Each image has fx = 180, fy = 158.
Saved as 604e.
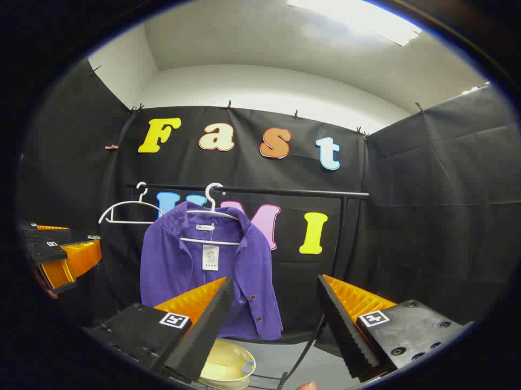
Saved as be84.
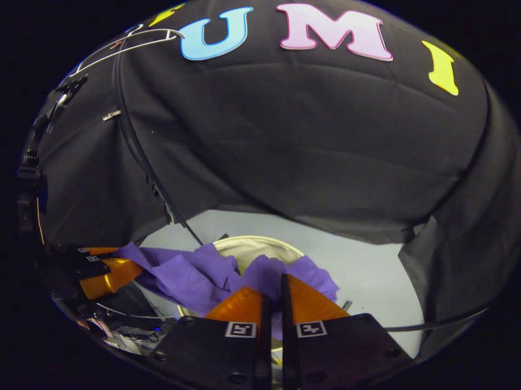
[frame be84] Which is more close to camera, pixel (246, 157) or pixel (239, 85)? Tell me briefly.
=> Pixel (239, 85), I think.
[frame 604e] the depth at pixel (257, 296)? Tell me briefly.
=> Maybe 0.508 metres.
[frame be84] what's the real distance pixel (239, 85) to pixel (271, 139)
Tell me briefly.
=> I get 0.261 metres.
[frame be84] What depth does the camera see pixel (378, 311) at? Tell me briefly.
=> Somewhere near 0.566 metres.
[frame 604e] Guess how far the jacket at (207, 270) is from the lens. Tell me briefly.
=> It's roughly 0.495 metres from the lens.
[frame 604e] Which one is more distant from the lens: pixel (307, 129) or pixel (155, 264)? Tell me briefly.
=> Pixel (307, 129) is the farther one.
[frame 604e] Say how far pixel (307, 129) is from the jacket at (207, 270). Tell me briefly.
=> They're about 1.208 metres apart.
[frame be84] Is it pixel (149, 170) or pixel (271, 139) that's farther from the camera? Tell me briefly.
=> I think pixel (271, 139).
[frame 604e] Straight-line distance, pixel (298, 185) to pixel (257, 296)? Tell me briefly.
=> It comes to 0.799 metres.
